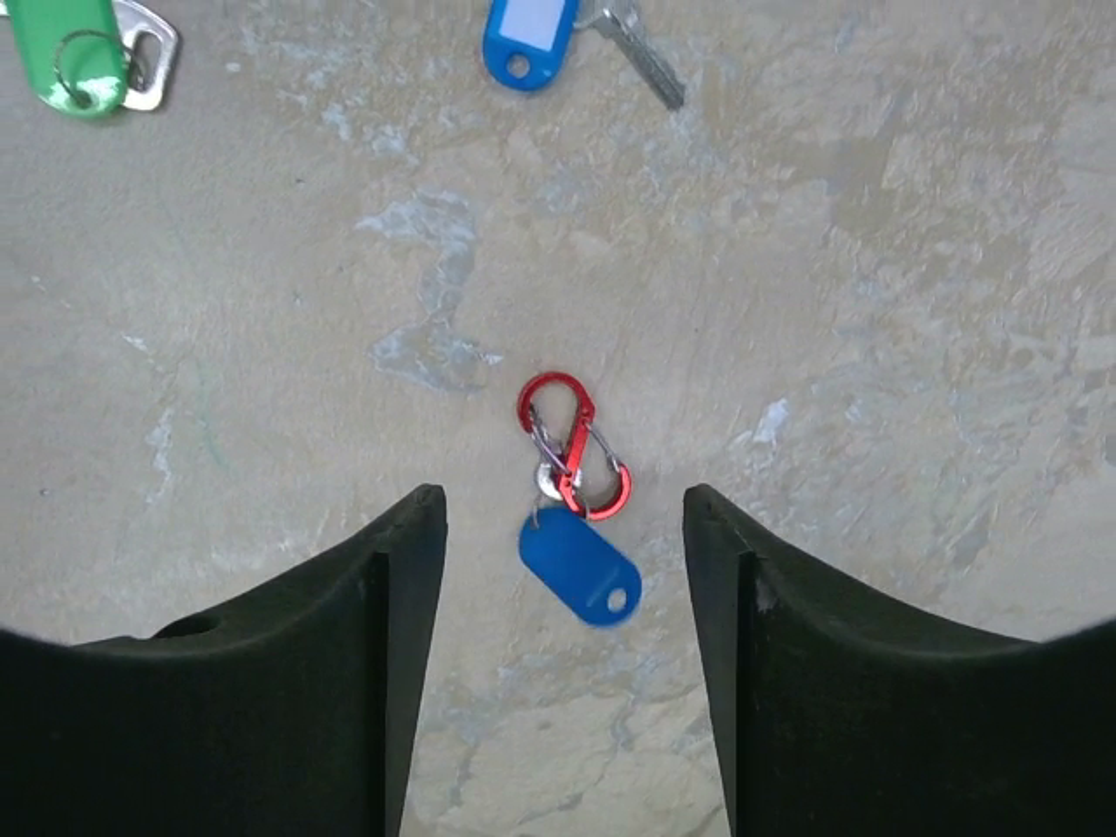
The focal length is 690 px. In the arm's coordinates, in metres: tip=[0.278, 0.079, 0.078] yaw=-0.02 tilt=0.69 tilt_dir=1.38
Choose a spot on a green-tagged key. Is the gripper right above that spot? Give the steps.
Green-tagged key: pixel (70, 53)
Where the gripper would land: (536, 432)
Error right in the image ~ -0.114 m
Error up in the image ~ 0.102 m
Image right, in the arm's axes = (cos(yaw), sin(yaw)) = (cos(-0.02), sin(-0.02)) = (1.000, -0.020)
Image up, in the arm's axes = (-sin(yaw), cos(yaw)) = (0.020, 1.000)
Move = error right * image right + error up * image up = -0.114 * (1.000, -0.020) + 0.102 * (0.020, 1.000) = (-0.112, 0.104) m
New position = tip + move = (0.278, 0.079) + (-0.112, 0.104) = (0.166, 0.183) m
Distance to move = sqrt((-0.112)**2 + 0.104**2) = 0.153 m
Lined up (within 0.02 m)? 0.153 >= 0.02, so no
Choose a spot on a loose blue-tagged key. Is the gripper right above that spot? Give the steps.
Loose blue-tagged key: pixel (532, 39)
Where the gripper would land: (536, 432)
Error right in the image ~ -0.001 m
Error up in the image ~ 0.110 m
Image right, in the arm's axes = (cos(yaw), sin(yaw)) = (cos(-0.02), sin(-0.02)) = (1.000, -0.020)
Image up, in the arm's axes = (-sin(yaw), cos(yaw)) = (0.020, 1.000)
Move = error right * image right + error up * image up = -0.001 * (1.000, -0.020) + 0.110 * (0.020, 1.000) = (0.001, 0.110) m
New position = tip + move = (0.278, 0.079) + (0.001, 0.110) = (0.279, 0.189) m
Distance to move = sqrt(0.001**2 + 0.110**2) = 0.110 m
Lined up (within 0.02 m)? 0.110 >= 0.02, so no
